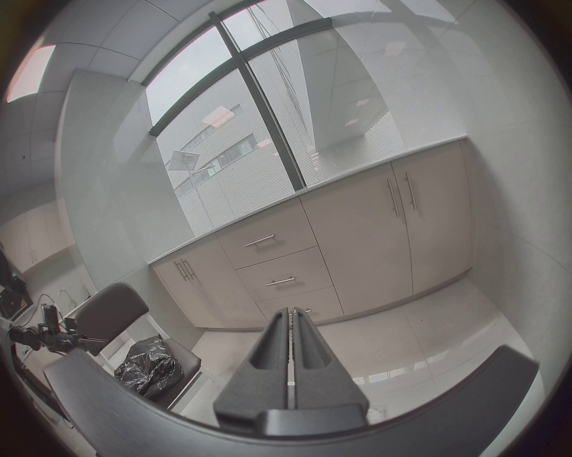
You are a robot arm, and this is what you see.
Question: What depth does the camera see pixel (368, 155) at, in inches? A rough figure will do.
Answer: 36

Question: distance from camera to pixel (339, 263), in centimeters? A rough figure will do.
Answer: 64

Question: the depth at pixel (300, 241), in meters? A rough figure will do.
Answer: 0.65

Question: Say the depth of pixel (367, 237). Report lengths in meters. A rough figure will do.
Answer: 0.58

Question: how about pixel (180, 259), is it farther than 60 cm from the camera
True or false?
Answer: true

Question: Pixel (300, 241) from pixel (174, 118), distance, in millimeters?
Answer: 1668

